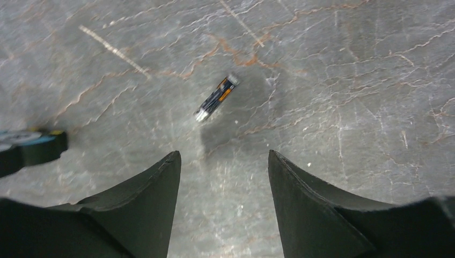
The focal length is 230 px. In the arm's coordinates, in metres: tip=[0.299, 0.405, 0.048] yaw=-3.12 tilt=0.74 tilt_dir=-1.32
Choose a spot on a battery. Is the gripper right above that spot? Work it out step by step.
Battery: pixel (229, 83)
Going straight down, the gripper lands at: (233, 144)
Offset right in the picture ≈ -0.001 m
Offset up in the picture ≈ 0.047 m
Picture right, in the arm's axes = (cos(yaw), sin(yaw)) = (cos(-3.12), sin(-3.12)) = (-1.000, -0.022)
Picture up, in the arm's axes = (-sin(yaw), cos(yaw)) = (0.022, -1.000)
Move = offset right × picture right + offset up × picture up = -0.001 × (-1.000, -0.022) + 0.047 × (0.022, -1.000) = (0.002, -0.047) m
Target = tip + move = (0.299, 0.405) + (0.002, -0.047) = (0.301, 0.358) m
Distance to move = √(0.002² + (-0.047)²) = 0.047 m
Lined up (within 0.02 m)? 0.047 ≥ 0.02, so no
